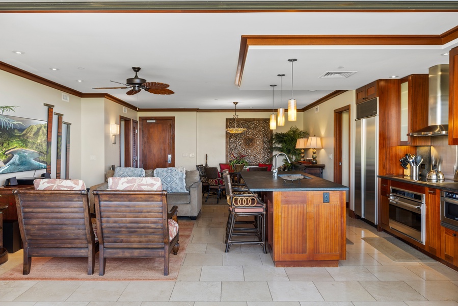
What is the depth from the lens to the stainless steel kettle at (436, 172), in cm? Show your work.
Edges: (426, 176), (444, 176)
Real size across the view ≈ 23.1 cm
Size in pixels = 444 - 426 = 18 px
Focal length ≈ 300 px
Depth = focal length × real size / size in pixels = 300 × 23.1 / 18 = 385.0 cm
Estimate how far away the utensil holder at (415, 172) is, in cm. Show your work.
Edges: (415, 165), (415, 180)
Real size across the view ≈ 20.0 cm
Size in pixels = 180 - 165 = 15 px
Depth = focal length × real size / size in pixels = 300 × 20.0 / 15 = 400.0 cm
